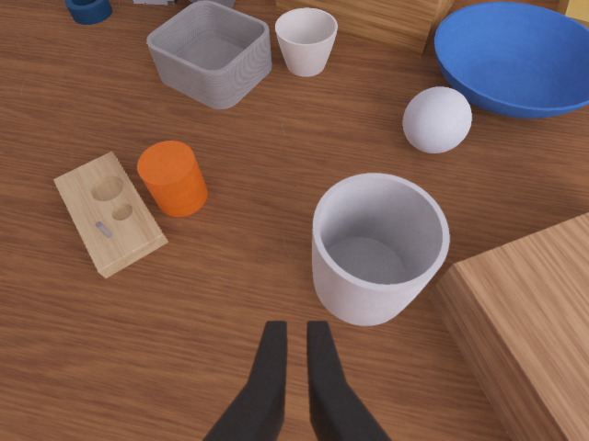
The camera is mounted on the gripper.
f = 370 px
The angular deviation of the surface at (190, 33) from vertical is 0°.
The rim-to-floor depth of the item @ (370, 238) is 77 millimeters.
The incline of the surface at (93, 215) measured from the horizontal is 0°.
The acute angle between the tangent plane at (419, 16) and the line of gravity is 0°.
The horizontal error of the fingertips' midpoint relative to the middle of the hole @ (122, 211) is 196 millimeters.
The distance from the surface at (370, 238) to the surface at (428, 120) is 108 millimeters.
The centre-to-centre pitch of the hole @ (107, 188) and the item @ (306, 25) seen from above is 246 millimeters.
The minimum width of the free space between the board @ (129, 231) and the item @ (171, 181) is 8 millimeters.
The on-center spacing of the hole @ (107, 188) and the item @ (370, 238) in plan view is 224 millimeters.
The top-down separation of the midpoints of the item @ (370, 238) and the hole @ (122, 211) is 199 millimeters.
